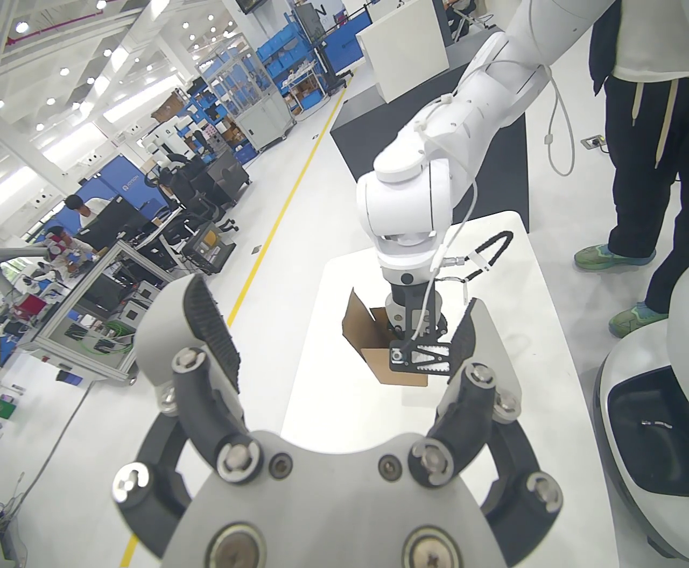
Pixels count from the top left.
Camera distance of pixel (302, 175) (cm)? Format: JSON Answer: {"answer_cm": 362.1}
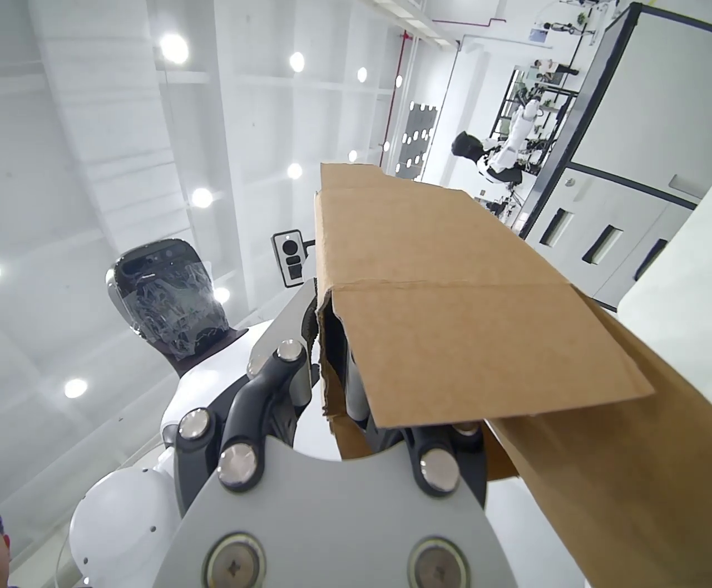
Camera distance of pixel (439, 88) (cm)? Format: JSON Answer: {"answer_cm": 655.9}
